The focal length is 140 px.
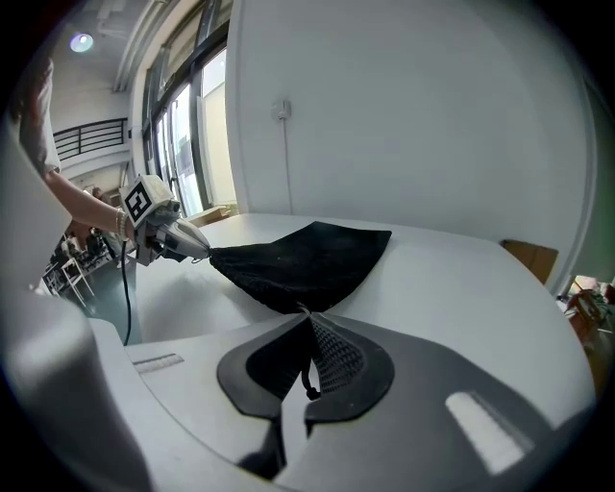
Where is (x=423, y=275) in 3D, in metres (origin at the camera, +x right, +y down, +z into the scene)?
(0.204, 0.060, 0.215)

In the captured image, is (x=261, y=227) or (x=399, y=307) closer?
(x=399, y=307)

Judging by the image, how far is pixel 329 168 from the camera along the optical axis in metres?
0.584

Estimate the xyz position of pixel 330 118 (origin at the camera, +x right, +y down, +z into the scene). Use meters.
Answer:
(0.088, -0.513, 0.491)

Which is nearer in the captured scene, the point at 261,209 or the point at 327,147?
the point at 327,147

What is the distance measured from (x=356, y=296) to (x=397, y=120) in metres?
0.636

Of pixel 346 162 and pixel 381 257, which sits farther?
pixel 346 162

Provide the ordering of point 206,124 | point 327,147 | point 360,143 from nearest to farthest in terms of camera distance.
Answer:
point 360,143
point 327,147
point 206,124

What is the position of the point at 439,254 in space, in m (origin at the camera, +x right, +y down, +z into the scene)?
(0.304, 0.029, 0.268)

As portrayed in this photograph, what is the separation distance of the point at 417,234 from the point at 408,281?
0.797 ft

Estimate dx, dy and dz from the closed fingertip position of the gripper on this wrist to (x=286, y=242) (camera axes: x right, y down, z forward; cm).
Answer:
(-4.9, -5.1, 25.3)

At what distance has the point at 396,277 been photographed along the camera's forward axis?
0.727 ft

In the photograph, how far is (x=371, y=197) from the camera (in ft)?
1.855

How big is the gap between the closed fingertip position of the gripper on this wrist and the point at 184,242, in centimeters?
24.1

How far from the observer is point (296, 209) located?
28.61 inches

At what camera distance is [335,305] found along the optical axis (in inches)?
7.46

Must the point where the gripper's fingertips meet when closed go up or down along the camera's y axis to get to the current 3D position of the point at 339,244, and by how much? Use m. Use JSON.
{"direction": "up", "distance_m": 0.046}

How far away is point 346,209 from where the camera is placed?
0.629 m

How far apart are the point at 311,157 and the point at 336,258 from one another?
519mm

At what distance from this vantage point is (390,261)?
10.43 inches

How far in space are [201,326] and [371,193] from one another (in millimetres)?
656

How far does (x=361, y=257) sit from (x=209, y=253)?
299mm

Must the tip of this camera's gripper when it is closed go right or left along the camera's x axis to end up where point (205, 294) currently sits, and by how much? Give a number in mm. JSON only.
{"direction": "left", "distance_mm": 177}

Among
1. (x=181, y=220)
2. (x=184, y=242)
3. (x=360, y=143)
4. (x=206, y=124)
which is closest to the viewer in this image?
(x=184, y=242)

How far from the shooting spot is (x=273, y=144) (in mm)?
630

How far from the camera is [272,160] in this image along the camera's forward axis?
668mm

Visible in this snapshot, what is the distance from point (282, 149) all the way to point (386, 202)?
536mm
